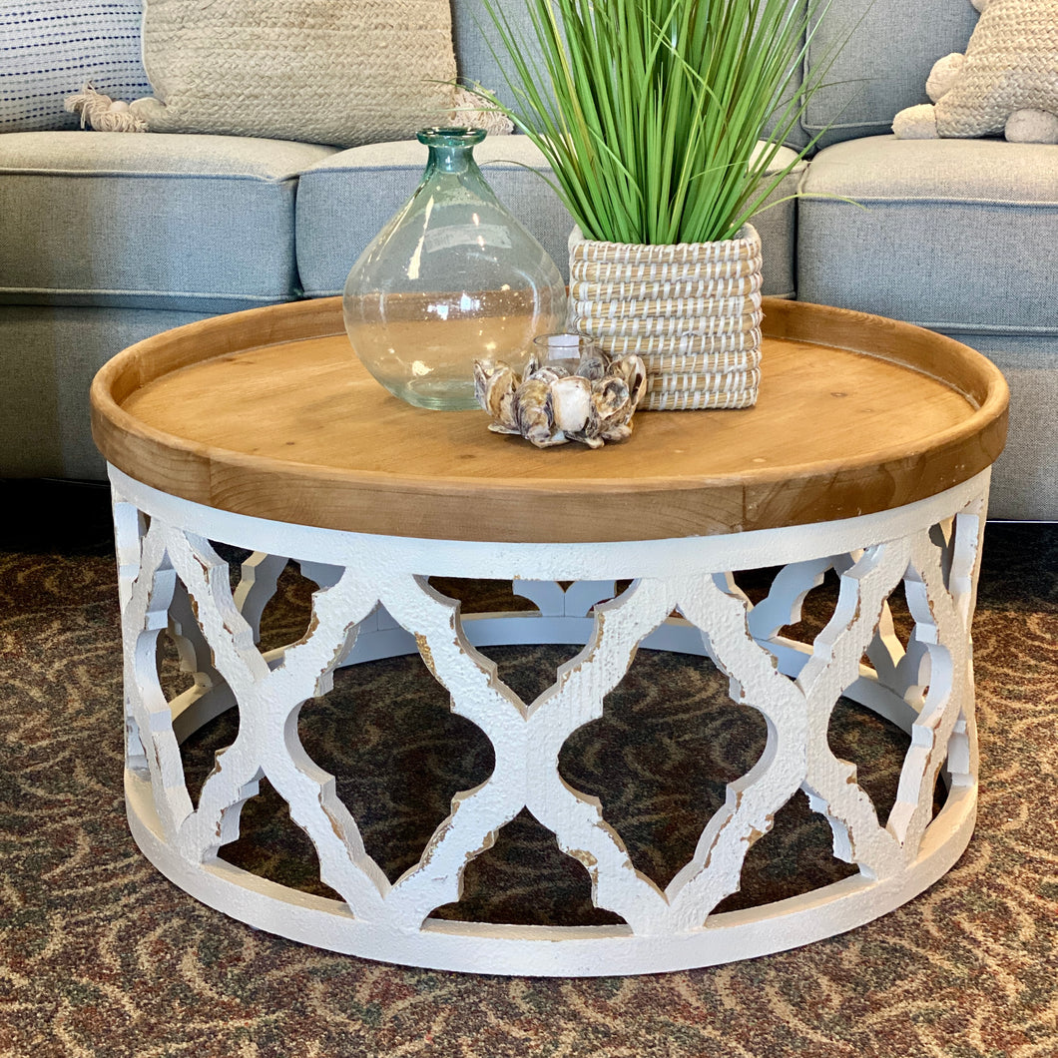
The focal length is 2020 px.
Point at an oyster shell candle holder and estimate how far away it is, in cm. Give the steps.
Position in the image: (563, 394)
Edge pixels: (476, 394), (646, 390)
Size in the image = √((646 - 476)² + (394 - 390)²) = 170 px
True size ≈ 15.3 cm
Distance from the camera = focal length × true size / size in the image = 2020 × 15.3 / 170 = 181.8 cm
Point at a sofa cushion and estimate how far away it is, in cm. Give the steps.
Position in the image: (505, 161)
Edge pixels: (297, 204), (793, 216)
Size in the image = √((793 - 297)² + (216 - 204)²) = 496 px
True size ≈ 64.7 cm
Distance from the camera = focal length × true size / size in the image = 2020 × 64.7 / 496 = 263.5 cm
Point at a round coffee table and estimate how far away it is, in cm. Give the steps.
Position in the image: (543, 527)
Edge pixels: (124, 610), (968, 629)
Size in the image = √((968 - 124)² + (629 - 610)²) = 844 px
True size ≈ 74.9 cm
Distance from the camera = focal length × true size / size in the image = 2020 × 74.9 / 844 = 179.3 cm
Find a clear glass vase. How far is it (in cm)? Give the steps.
Position in the image: (448, 283)
Edge pixels: (425, 406), (480, 129)
Size in the image = √((480 - 425)² + (406 - 129)²) = 282 px
True size ≈ 27.5 cm
Distance from the camera = focal length × true size / size in the image = 2020 × 27.5 / 282 = 197.0 cm
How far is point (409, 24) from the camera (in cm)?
304.5
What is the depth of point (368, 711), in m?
2.274
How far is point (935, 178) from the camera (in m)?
2.516
